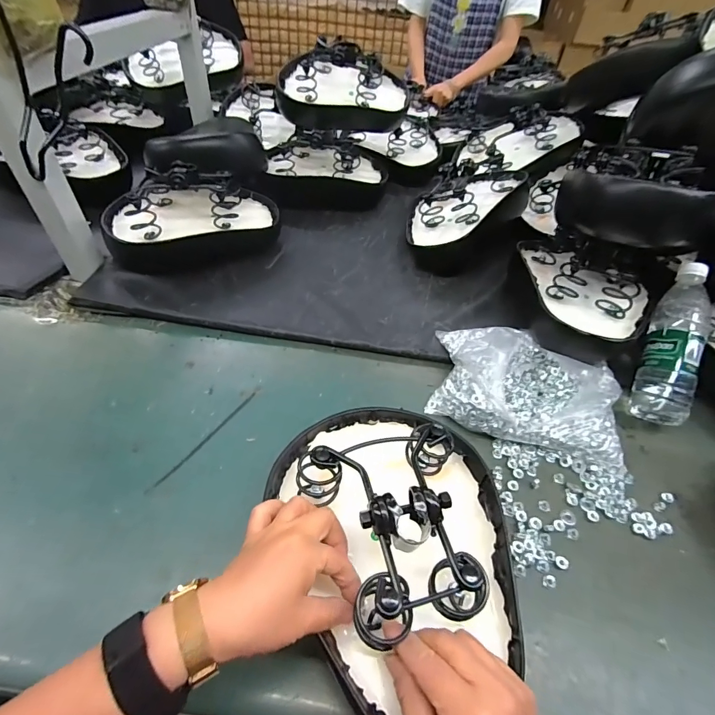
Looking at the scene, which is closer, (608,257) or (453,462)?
(453,462)

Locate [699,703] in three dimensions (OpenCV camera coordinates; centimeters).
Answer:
(30.5, 30.9, 34.4)

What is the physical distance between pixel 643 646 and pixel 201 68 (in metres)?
1.212

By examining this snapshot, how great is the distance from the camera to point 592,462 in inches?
18.79

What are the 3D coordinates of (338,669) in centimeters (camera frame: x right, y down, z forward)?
(-1.4, 23.0, 28.4)

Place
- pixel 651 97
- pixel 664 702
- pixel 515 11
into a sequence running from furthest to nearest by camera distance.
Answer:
pixel 515 11 > pixel 651 97 > pixel 664 702

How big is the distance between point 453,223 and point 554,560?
549 mm

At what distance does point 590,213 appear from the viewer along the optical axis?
1.654ft

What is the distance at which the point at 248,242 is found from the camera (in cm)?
67.5

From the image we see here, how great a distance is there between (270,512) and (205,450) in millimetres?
173

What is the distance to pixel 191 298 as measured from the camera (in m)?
0.605

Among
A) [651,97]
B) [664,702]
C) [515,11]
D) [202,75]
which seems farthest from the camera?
[515,11]

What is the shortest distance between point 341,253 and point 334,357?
25.1 centimetres

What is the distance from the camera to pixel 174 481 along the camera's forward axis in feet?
1.438

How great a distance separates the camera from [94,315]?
59.4 cm

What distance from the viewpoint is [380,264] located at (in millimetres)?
722

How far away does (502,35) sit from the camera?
1.210 meters

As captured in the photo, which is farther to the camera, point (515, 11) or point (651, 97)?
point (515, 11)

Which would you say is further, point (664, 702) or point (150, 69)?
point (150, 69)

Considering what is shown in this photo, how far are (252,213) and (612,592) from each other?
0.730 metres

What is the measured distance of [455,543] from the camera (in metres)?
0.366

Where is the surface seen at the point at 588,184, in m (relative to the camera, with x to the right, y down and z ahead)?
(0.294, -0.221, 0.491)

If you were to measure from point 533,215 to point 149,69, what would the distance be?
0.916 meters
